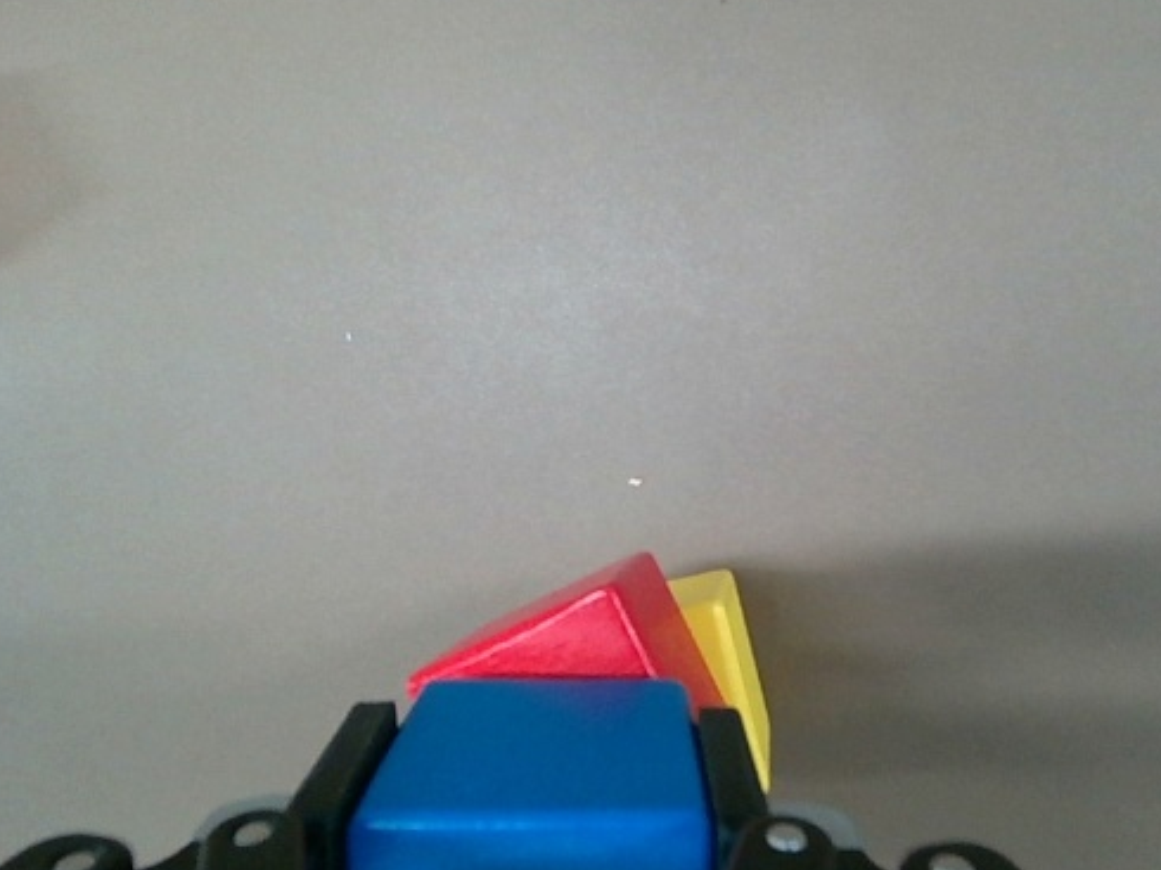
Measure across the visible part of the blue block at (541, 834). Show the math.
Physical size ≈ 4.8 cm
Opposite edges: (349, 834), (714, 834)
Size in pixels = 714 - 349 = 365 px
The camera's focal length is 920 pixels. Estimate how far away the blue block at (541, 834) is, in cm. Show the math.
Distance = focal length × physical size / size in pixels = 920 × 4.8 / 365 = 12.1 cm
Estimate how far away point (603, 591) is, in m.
0.17
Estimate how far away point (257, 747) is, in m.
0.29
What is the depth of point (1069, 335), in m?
0.25
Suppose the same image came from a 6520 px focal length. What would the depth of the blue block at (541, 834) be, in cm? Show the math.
Distance = focal length × physical size / size in pixels = 6520 × 4.8 / 365 = 85.7 cm
